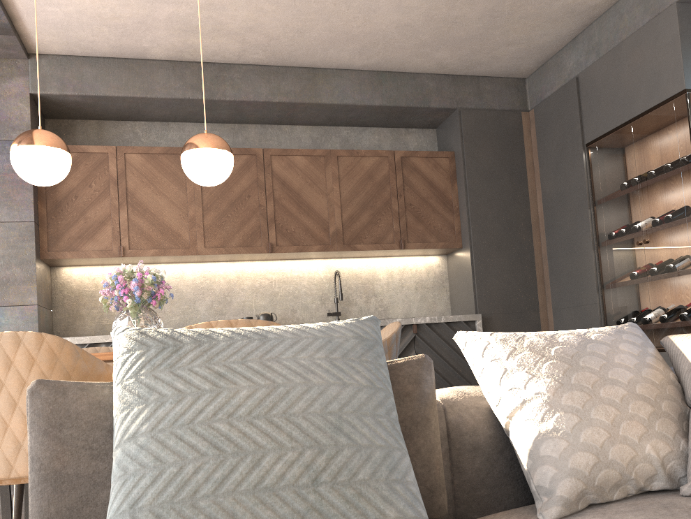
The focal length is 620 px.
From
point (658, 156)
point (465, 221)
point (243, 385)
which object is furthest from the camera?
point (465, 221)

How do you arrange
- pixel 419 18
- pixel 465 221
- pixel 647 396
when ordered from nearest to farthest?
1. pixel 647 396
2. pixel 419 18
3. pixel 465 221

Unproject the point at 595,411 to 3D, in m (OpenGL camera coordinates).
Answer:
(0.50, -0.30, -1.22)

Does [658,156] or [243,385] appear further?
[658,156]

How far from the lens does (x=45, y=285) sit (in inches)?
185

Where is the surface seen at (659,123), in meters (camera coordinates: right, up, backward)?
(2.07, 0.89, -4.16)

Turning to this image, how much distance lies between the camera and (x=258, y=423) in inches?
38.1

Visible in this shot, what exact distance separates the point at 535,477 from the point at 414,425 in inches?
10.0

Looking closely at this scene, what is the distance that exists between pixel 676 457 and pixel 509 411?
1.09 feet

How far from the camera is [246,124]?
5.50 meters

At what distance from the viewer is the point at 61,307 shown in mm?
4868

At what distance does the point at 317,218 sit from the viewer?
515 cm

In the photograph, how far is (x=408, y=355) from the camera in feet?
16.2

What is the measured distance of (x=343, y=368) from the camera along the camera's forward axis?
1.09 m

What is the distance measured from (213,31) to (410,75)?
67.9 inches

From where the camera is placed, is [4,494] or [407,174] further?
[407,174]

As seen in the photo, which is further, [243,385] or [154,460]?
[243,385]

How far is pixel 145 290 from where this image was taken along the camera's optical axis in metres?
2.61

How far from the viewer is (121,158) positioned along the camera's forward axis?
4.84 meters

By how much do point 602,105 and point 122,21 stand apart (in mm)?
3474

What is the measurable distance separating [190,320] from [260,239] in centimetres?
90

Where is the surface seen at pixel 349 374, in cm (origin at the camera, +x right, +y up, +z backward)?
(1, -21, -109)

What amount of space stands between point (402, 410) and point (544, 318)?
175 inches
